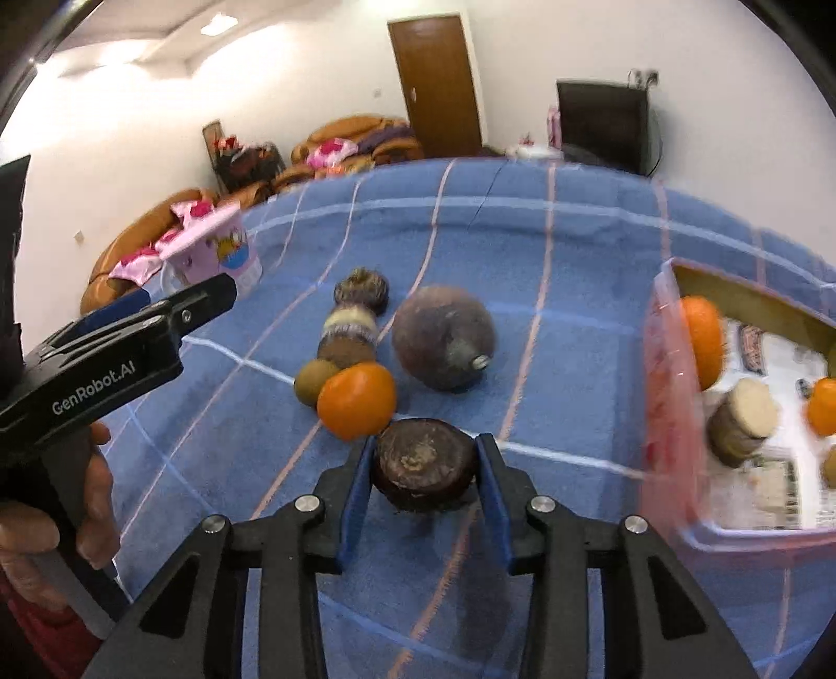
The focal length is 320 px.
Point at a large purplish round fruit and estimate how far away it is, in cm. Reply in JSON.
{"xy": [443, 344], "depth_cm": 13.4}
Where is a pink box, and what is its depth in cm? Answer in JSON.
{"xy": [674, 418], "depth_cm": 9.3}
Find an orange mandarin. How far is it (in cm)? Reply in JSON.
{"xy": [358, 399], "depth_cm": 13.4}
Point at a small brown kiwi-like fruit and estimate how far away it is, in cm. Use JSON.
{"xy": [313, 382], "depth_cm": 15.3}
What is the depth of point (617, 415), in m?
0.131
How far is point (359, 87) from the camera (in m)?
2.798
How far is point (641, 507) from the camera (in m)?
0.099
